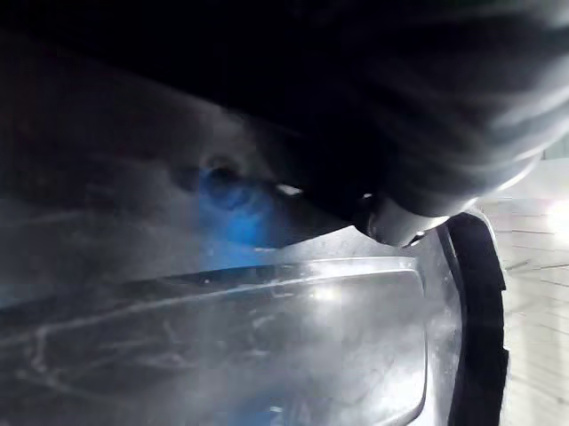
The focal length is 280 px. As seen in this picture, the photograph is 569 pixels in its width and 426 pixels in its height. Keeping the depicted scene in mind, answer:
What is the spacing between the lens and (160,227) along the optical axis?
0.293 ft

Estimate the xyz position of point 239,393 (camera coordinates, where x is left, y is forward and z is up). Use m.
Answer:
(0.019, 0.101, -0.059)

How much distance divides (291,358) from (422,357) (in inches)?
3.82

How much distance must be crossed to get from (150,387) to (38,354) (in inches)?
1.18

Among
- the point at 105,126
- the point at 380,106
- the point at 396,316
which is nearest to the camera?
the point at 380,106

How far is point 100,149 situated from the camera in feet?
0.257

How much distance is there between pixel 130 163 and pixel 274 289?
6.6 centimetres

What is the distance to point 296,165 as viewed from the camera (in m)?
0.101

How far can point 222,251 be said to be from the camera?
10.1 centimetres

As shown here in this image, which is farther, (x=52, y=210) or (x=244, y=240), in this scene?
(x=244, y=240)

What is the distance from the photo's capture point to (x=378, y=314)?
146mm

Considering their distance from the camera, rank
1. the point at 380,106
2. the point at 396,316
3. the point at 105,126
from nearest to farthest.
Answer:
the point at 380,106
the point at 105,126
the point at 396,316

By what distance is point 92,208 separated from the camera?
7.9 centimetres

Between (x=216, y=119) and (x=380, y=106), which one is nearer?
(x=380, y=106)

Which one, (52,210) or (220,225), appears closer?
(52,210)

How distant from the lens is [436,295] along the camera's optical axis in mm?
181

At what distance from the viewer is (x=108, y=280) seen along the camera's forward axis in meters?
0.080

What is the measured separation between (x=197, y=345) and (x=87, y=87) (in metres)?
0.083

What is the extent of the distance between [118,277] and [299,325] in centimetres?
6.9

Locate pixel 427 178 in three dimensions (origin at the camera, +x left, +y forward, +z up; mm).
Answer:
(-31, 64, 12)

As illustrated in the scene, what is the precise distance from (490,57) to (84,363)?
0.111 meters

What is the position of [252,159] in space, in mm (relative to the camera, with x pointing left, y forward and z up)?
(13, 98, 25)

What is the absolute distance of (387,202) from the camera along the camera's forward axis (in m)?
0.082
